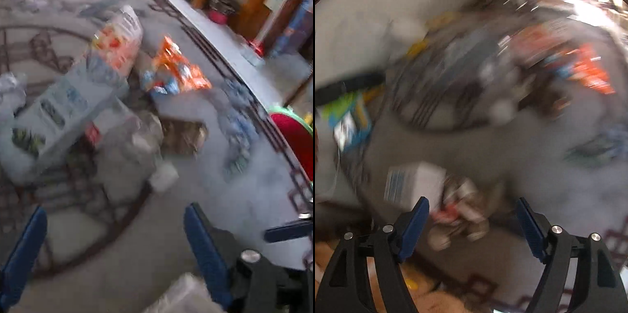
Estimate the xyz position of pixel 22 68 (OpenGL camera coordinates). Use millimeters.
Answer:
(-200, 133, -324)

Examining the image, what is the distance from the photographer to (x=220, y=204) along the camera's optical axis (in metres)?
0.32

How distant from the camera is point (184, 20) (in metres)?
0.55

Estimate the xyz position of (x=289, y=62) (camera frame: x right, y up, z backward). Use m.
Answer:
(1.599, 1.046, -2.508)

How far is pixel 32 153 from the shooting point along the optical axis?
0.22 meters

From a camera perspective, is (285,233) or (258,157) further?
(258,157)

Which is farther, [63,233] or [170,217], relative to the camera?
[170,217]

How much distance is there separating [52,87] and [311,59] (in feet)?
12.32

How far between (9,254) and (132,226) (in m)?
0.20

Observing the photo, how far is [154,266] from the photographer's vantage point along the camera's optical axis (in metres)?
0.25

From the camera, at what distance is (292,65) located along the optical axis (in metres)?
2.50

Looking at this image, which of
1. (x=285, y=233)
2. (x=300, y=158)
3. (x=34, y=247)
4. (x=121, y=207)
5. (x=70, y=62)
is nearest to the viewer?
(x=34, y=247)

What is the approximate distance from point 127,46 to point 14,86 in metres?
0.18

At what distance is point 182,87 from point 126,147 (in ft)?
0.42

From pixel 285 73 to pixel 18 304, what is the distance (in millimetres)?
2779

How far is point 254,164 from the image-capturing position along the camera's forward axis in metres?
0.38

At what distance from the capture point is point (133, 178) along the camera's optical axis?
297 mm

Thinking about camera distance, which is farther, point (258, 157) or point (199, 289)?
point (258, 157)

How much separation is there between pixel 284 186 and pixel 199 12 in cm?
259.4

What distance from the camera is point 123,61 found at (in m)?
0.35

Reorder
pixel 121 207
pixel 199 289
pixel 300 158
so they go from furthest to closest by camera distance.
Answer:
pixel 300 158, pixel 121 207, pixel 199 289

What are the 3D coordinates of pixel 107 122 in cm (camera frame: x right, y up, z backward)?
(-5.2, 3.6, -26.1)

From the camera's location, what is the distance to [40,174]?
0.26 metres
